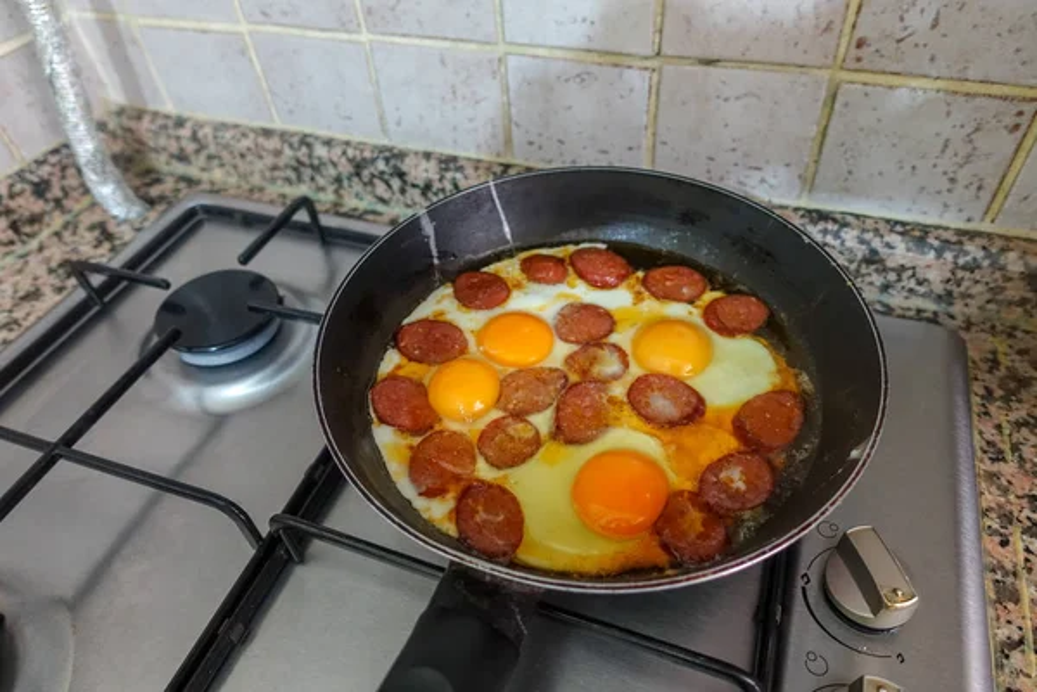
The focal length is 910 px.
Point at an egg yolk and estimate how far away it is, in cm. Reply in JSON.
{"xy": [619, 493], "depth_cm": 44.4}
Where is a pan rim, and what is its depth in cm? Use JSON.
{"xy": [593, 582], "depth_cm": 36.6}
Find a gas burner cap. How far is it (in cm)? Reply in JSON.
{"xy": [220, 317], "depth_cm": 54.0}
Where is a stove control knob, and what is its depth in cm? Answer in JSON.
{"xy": [868, 582], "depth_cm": 39.4}
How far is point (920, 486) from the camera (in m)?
0.447
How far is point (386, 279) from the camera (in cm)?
52.2
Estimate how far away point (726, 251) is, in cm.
52.8
